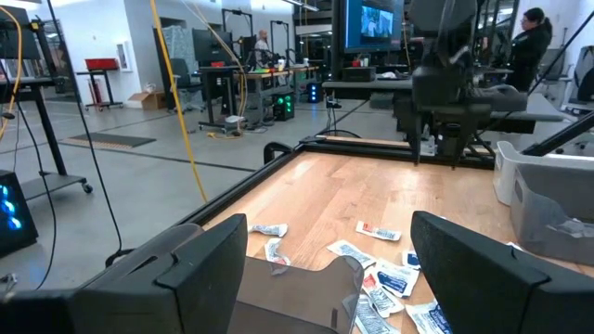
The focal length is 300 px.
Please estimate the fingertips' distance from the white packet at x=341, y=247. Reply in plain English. The gap between the jaw tips and the white packet at x=341, y=247 is about 0.307 m.
